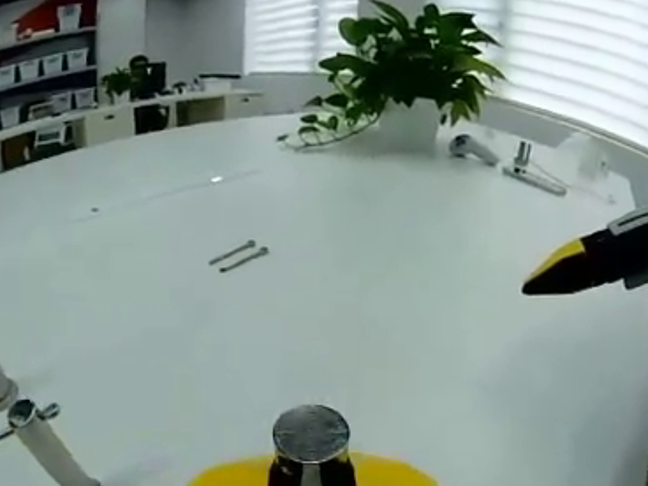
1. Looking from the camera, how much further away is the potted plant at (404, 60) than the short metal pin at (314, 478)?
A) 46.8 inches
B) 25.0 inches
B
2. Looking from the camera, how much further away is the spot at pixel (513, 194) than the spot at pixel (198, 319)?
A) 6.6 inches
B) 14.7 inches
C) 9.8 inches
B
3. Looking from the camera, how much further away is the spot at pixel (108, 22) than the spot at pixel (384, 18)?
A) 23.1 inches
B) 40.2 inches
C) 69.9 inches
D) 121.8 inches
D
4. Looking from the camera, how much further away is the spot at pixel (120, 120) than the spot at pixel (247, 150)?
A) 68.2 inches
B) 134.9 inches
A
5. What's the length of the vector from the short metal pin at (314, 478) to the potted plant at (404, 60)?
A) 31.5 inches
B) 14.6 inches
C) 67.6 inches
A
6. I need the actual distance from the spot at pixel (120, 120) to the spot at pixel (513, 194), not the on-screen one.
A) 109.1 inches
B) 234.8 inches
A
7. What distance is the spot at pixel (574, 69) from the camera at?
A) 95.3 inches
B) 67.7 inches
B
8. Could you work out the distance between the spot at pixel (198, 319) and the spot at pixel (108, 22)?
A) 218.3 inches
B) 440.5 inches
A
